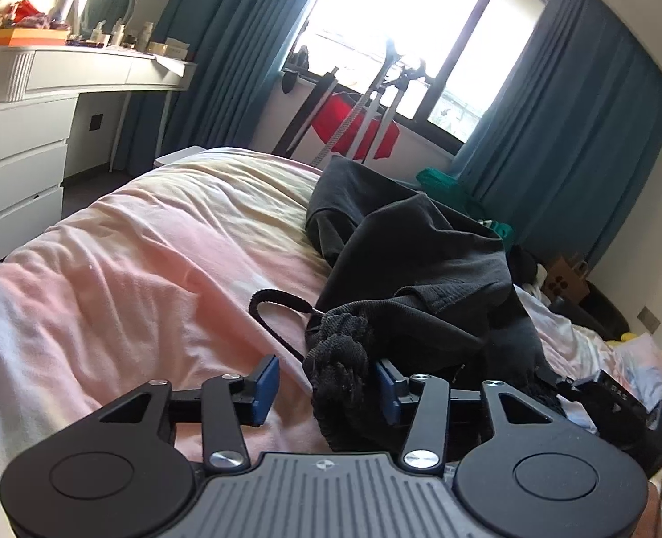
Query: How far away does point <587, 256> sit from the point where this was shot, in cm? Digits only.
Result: 168.6
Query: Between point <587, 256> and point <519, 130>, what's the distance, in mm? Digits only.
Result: 921
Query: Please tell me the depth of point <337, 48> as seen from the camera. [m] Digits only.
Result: 1.672
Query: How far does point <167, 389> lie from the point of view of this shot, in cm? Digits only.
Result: 8.6
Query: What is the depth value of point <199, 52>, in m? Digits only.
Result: 1.494
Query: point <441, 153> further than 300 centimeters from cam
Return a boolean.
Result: false
